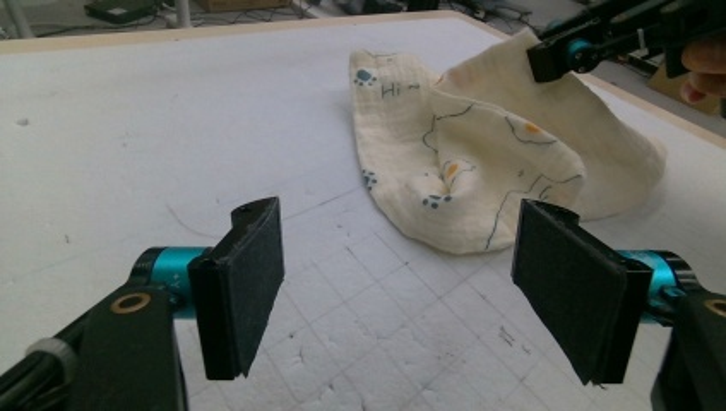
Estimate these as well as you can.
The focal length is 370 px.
Euclidean distance the cloth at (454, 172) to the spot at pixel (279, 119) (inches) ... 5.0
the spot at pixel (416, 204) vs the spot at pixel (368, 322) nearer ... spot at pixel (368, 322)
camera-to-cloth at (454, 172) distance (inches) ... 8.7
the spot at pixel (149, 55) z distance from camera (inches) ... 11.6
depth of the spot at pixel (279, 119) (inches) ... 10.4
